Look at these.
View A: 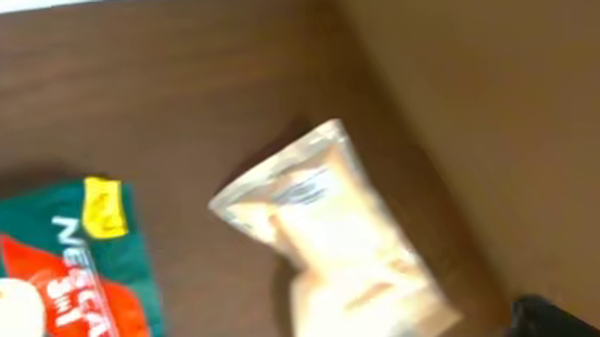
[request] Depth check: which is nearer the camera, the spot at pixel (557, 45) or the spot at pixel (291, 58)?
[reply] The spot at pixel (557, 45)
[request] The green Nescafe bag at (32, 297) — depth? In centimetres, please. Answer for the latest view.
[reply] Approximately 33.7 centimetres
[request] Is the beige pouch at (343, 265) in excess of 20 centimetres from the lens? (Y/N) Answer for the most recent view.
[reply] Y
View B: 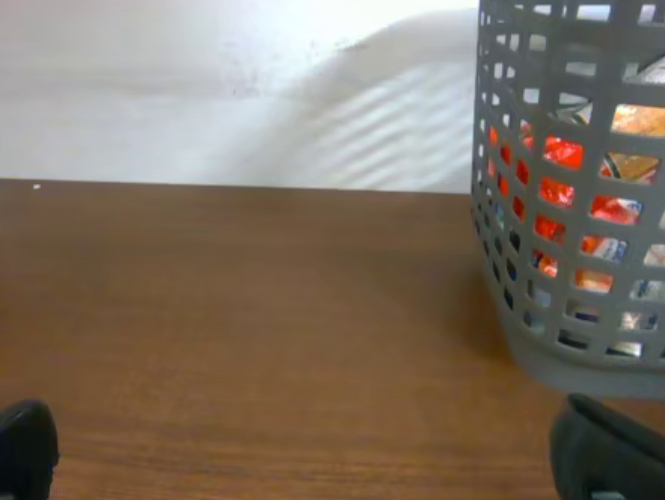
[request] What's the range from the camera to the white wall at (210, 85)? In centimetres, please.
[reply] Approximately 58.1 centimetres
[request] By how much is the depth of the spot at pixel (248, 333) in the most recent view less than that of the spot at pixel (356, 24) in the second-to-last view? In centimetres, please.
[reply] 28.0 centimetres
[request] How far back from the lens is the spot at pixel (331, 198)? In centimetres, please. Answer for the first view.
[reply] Approximately 50.6 centimetres
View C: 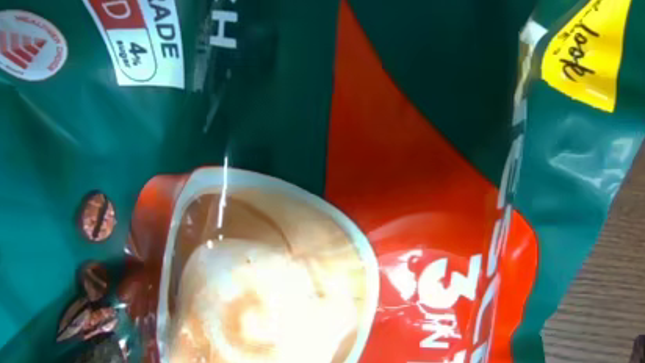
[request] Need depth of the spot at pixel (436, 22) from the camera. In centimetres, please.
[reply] Approximately 9.3 centimetres
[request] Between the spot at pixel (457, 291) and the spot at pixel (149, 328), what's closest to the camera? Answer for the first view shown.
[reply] The spot at pixel (149, 328)
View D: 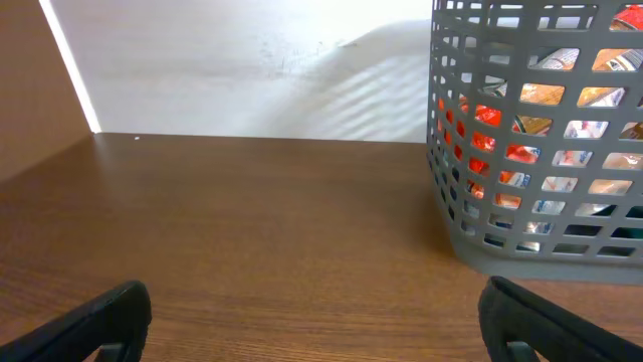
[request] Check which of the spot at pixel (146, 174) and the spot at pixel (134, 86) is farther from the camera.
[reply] The spot at pixel (134, 86)
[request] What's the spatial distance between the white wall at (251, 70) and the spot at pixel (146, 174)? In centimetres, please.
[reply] Approximately 25.2 centimetres
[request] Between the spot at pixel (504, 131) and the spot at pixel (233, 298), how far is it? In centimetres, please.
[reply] Approximately 27.2 centimetres
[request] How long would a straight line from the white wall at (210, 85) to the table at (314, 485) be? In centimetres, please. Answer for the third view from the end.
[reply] Approximately 47.1 centimetres
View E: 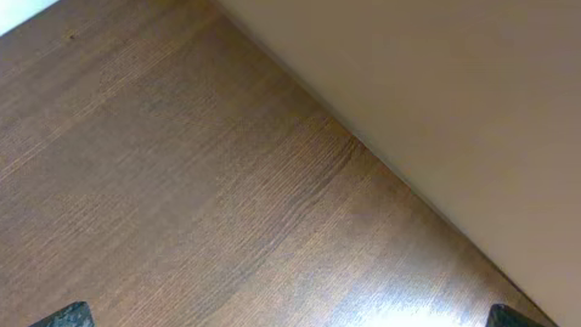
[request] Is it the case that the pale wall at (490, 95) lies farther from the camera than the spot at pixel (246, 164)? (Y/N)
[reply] N
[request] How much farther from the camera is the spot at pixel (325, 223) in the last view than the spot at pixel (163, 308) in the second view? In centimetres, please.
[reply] 8.6 centimetres
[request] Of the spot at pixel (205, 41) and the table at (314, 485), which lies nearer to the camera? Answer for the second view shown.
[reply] The table at (314, 485)
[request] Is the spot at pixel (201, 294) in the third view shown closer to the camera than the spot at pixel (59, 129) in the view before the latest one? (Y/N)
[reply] Y
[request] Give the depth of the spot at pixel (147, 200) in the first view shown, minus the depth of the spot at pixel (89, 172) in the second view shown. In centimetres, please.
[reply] -17.1 centimetres
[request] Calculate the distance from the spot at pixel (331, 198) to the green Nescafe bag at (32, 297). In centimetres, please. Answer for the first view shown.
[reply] Approximately 27.4 centimetres
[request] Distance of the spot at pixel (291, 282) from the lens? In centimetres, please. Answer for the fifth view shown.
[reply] Approximately 46.3 centimetres
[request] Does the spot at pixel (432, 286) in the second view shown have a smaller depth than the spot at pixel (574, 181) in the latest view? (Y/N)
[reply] N
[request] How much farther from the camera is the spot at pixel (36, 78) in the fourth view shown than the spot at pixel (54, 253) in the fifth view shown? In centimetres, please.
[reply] 13.1 centimetres
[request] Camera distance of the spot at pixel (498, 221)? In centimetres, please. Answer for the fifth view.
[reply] Approximately 45.6 centimetres
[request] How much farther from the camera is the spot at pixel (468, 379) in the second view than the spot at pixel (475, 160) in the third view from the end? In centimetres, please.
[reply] 24.5 centimetres
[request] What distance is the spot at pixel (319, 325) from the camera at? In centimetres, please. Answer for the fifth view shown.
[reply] Approximately 45.5 centimetres
